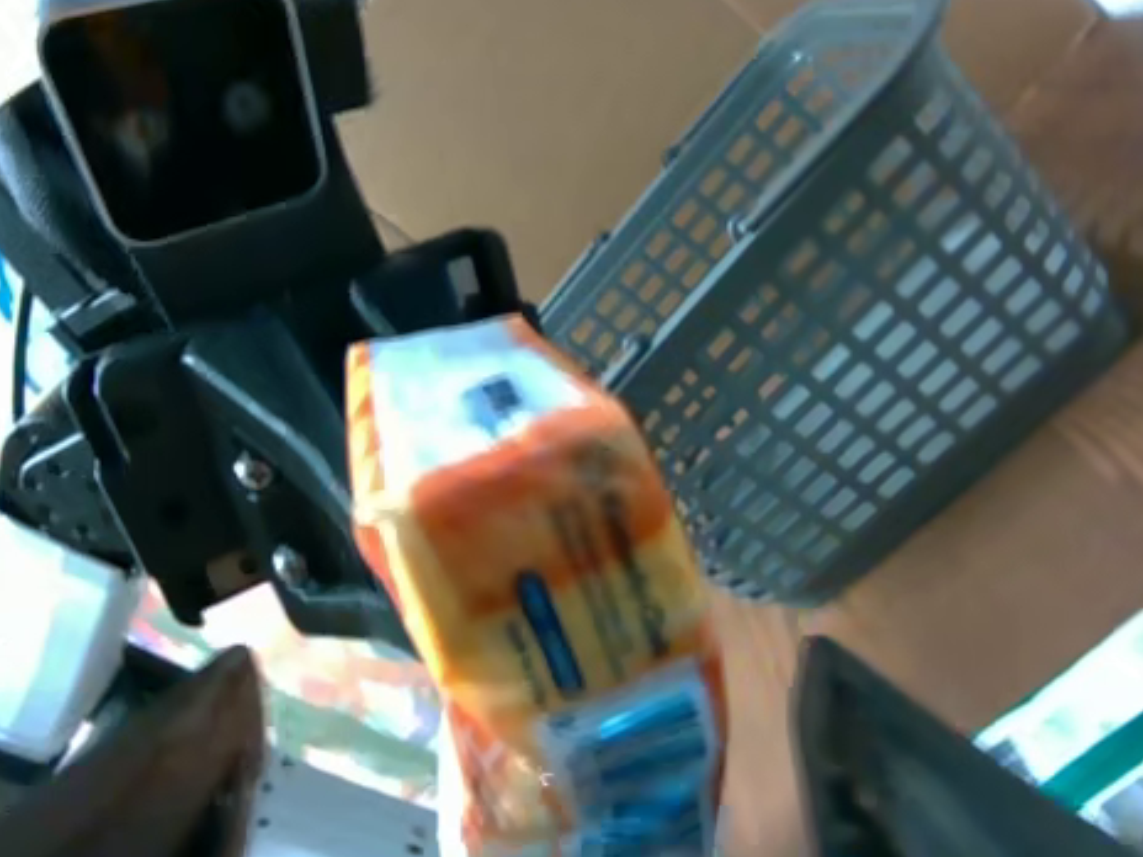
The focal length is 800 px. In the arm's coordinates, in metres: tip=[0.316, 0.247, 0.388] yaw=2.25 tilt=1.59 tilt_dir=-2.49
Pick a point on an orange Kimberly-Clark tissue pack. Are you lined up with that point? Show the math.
Orange Kimberly-Clark tissue pack: pixel (525, 545)
Where the gripper would land, going straight down: below the picture
Error right in the picture ≈ 0.029 m
Error up in the picture ≈ -0.020 m, after correcting for the viewing angle (in raw pixels, the point is above the landing spot)
Picture right, in the arm's axes = (cos(yaw), sin(yaw)) = (cos(2.25), sin(2.25)) = (-0.628, 0.778)
Picture up, in the arm's axes = (-sin(yaw), cos(yaw)) = (-0.778, -0.628)
Move = error right * picture right + error up * picture up = 0.029 * (-0.628, 0.778) + (-0.020) * (-0.778, -0.628) = (-0.003, 0.035) m
Target = tip + move = (0.316, 0.247) + (-0.003, 0.035) = (0.313, 0.282) m
Length of the move = sqrt((-0.003)^2 + 0.035^2) = 0.035 m
Lined up (within 0.02 m)? 0.035 >= 0.02, so no
